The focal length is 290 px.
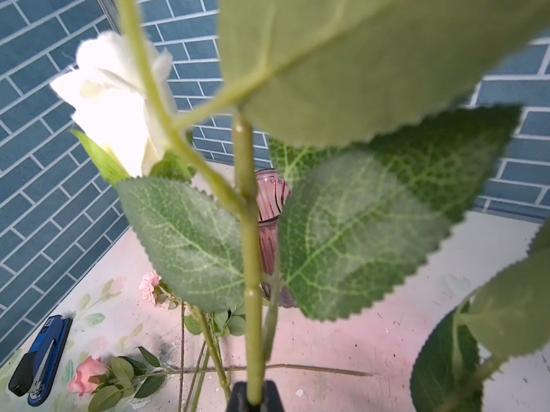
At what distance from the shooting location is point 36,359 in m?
0.481

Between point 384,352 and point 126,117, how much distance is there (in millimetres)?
450

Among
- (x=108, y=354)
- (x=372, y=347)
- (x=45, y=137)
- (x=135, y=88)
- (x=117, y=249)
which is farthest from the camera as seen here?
(x=117, y=249)

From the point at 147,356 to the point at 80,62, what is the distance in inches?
18.69

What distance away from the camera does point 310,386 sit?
412mm

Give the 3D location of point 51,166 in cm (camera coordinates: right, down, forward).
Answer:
(-50.1, -8.1, 61.8)

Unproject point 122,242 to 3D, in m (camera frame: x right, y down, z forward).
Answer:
(-0.394, 0.091, 0.710)

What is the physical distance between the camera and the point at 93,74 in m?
0.103

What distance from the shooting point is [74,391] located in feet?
1.433

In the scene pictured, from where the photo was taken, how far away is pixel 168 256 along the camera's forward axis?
0.085 m

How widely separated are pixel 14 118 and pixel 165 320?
48.2 cm

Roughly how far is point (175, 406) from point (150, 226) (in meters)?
0.465

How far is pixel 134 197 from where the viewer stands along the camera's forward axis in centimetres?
8.5

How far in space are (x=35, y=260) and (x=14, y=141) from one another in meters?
0.248

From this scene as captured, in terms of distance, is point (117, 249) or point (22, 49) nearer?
point (22, 49)

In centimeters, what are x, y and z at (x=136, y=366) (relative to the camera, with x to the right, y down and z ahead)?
(-23.9, 26.0, 46.1)

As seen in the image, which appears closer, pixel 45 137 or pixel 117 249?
pixel 45 137

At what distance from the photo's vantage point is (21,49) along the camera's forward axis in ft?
1.793

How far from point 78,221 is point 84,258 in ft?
0.317

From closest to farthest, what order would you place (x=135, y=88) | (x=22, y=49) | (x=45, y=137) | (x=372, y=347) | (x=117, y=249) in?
(x=135, y=88) → (x=372, y=347) → (x=22, y=49) → (x=45, y=137) → (x=117, y=249)

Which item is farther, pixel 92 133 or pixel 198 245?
pixel 92 133

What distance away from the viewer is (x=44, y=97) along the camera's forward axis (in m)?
0.589

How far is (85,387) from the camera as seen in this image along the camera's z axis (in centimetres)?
43.6
